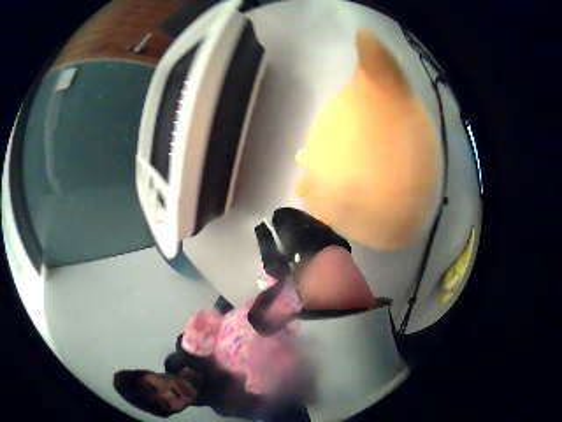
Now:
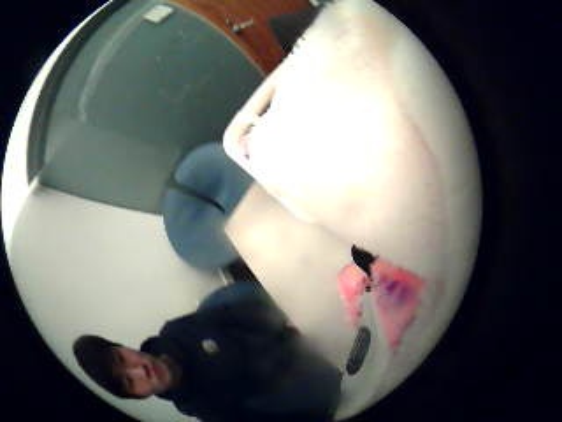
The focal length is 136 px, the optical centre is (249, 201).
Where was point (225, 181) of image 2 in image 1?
hidden
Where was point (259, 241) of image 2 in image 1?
[204, 254]
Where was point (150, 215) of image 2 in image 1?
[145, 247]
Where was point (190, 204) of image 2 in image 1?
hidden
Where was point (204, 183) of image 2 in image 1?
hidden
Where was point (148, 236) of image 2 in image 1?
[150, 267]
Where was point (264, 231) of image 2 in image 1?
[203, 243]
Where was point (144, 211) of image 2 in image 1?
[139, 246]
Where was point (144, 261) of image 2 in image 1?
[155, 290]
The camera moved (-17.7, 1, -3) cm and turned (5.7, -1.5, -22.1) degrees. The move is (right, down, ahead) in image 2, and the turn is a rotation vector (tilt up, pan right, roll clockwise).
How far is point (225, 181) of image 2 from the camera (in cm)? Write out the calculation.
In image 1: hidden, so can't triangulate
Estimated depth ≈ 103.2 cm
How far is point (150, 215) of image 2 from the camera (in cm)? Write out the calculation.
In image 1: (145, 247)
Lens distortion: too large to triangulate
Estimated depth ≈ 120.8 cm
